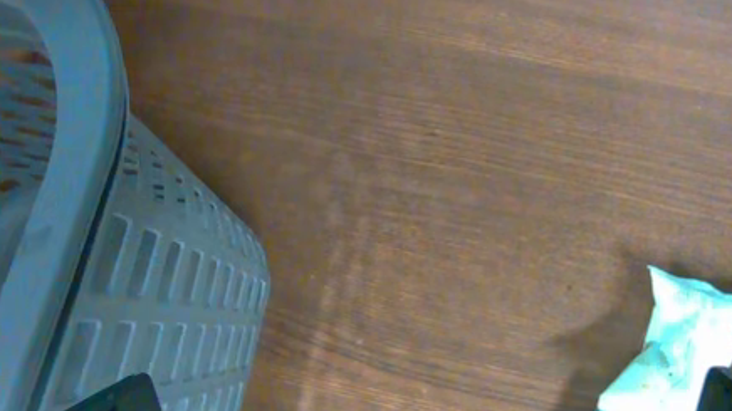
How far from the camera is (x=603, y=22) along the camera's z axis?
438 millimetres

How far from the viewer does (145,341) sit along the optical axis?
0.785 ft

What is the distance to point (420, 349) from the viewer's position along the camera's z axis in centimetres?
40.1

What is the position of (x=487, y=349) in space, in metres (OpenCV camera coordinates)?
(0.090, 0.106, 0.391)

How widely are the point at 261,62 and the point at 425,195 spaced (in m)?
0.192

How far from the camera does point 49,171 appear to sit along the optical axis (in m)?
0.167

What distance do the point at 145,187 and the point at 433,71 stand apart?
29.5 centimetres

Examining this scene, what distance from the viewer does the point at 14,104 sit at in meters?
0.336

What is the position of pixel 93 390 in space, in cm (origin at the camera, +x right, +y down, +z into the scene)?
(-9.6, 6.6, 20.5)

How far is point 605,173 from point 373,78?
0.207 m

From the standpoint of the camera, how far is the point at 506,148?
0.428 m

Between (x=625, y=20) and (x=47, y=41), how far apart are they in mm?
419

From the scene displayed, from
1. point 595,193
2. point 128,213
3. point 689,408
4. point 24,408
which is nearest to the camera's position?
point 24,408

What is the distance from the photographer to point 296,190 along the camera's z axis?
45.5 centimetres

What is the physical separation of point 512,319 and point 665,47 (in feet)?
0.844

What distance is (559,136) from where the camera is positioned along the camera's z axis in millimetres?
421

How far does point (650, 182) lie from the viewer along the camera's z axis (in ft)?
1.304

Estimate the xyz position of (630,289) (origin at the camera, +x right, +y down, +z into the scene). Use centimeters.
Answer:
(19.5, 6.2, 38.0)

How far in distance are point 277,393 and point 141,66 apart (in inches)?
12.39

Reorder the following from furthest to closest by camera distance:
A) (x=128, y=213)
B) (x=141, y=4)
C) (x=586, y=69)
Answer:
(x=141, y=4) > (x=586, y=69) > (x=128, y=213)

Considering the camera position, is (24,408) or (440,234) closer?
(24,408)

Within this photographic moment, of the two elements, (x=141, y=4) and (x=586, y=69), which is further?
(x=141, y=4)

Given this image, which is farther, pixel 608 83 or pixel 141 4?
pixel 141 4
